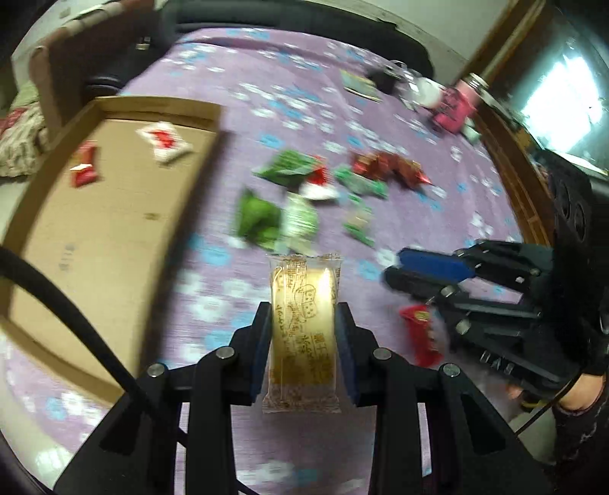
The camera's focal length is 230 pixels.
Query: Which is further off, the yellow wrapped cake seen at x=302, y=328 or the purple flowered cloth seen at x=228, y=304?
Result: the purple flowered cloth
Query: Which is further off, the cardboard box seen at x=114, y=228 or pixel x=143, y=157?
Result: pixel x=143, y=157
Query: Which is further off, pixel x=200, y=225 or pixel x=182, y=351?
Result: pixel x=200, y=225
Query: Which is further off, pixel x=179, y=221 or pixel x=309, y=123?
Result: pixel x=309, y=123
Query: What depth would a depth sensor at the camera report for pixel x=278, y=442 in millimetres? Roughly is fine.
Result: 140 millimeters
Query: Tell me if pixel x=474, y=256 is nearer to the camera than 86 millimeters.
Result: no
